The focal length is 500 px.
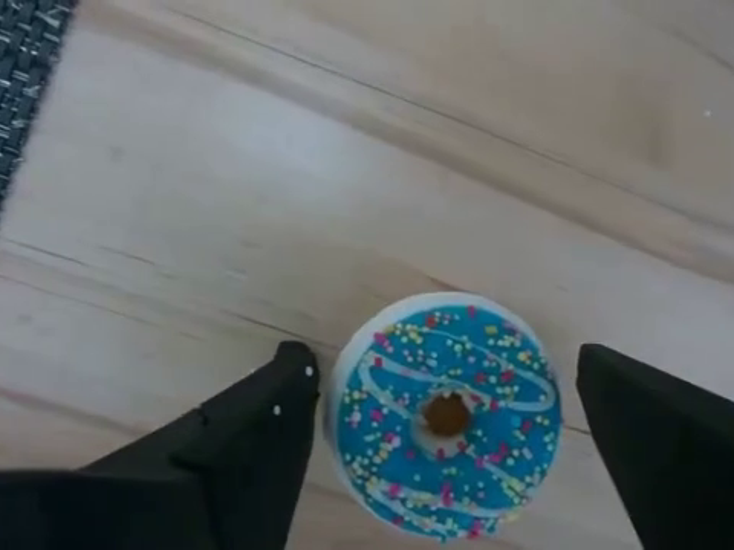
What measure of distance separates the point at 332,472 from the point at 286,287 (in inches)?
1.66

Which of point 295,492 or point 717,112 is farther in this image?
point 717,112

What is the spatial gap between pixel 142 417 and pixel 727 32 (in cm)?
16.1

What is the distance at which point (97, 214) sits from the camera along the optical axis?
10.6 cm

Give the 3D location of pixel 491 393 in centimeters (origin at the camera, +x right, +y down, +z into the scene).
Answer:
(2.4, 2.3, 9.5)

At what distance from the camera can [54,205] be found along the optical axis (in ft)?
0.347

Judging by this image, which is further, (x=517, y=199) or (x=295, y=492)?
(x=517, y=199)

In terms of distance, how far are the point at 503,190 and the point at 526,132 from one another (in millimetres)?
14

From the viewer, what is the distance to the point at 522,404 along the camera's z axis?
0.310 feet

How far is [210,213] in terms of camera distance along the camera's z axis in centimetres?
10.8

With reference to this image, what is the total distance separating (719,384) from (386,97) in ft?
0.346

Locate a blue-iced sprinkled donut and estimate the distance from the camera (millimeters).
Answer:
[444,416], 100 millimeters

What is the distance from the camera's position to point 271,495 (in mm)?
79

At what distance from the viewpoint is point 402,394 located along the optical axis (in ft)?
0.305

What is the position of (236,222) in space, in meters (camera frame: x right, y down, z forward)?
(-0.028, -0.011, 0.108)

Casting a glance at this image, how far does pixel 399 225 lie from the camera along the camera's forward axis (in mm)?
110

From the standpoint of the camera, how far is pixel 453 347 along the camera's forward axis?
0.093m
